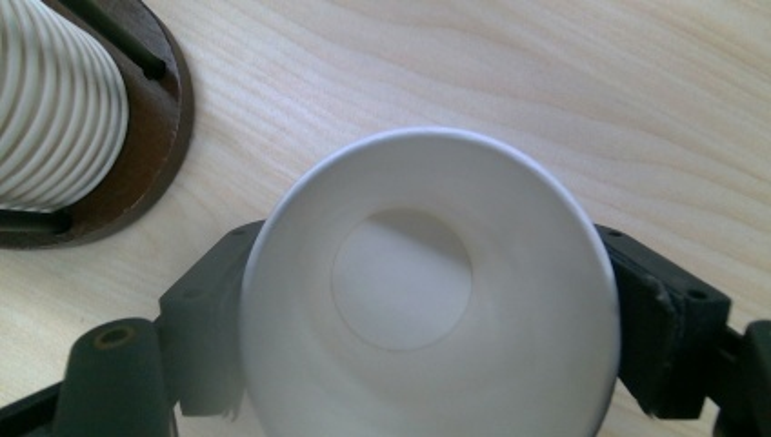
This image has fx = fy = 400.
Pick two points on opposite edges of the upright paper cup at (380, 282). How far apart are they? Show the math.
True size: about 7.3 cm
Edges: (244, 282), (613, 282)
Size in pixels = 613 - 244 = 369 px
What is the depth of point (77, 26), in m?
0.138
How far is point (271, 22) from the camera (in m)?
0.156
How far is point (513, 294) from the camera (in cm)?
10.9
